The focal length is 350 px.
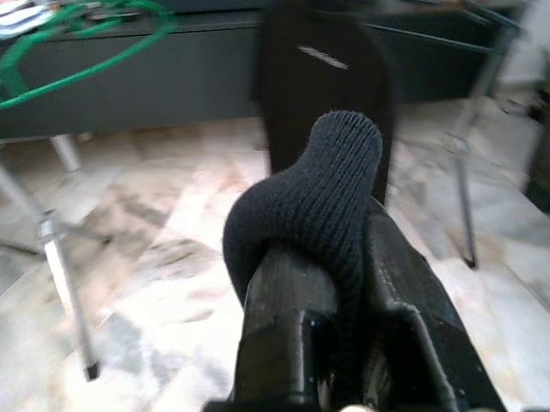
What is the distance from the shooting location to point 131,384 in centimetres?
82.8

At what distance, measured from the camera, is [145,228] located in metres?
1.210

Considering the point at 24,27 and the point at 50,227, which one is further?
the point at 24,27

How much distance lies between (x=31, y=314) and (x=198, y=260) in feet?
1.571

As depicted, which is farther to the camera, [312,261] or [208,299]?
[208,299]

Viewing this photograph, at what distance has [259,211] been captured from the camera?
0.069 meters

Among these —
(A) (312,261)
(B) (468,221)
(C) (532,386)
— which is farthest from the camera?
(B) (468,221)

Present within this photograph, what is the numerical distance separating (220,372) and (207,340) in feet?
0.297

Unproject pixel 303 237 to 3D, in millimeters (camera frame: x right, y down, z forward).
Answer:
(5, 7, 62)

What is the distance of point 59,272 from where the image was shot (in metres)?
0.817

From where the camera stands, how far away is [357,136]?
76 millimetres

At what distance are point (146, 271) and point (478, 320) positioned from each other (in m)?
0.959

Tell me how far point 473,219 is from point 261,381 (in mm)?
1349

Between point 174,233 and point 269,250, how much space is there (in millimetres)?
1177

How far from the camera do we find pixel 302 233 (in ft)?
0.204

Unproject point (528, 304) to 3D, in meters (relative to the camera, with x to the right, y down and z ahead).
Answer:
(0.702, 0.287, 0.952)

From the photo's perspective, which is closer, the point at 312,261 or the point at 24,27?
the point at 312,261

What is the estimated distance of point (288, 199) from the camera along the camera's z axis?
0.065 metres

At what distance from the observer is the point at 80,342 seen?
0.822 m

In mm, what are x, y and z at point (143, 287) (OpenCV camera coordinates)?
(-391, 257, 1028)

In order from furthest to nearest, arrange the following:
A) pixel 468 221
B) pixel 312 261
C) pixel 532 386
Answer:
pixel 468 221, pixel 532 386, pixel 312 261

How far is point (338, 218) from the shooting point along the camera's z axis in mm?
63

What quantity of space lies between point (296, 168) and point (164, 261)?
110.5cm
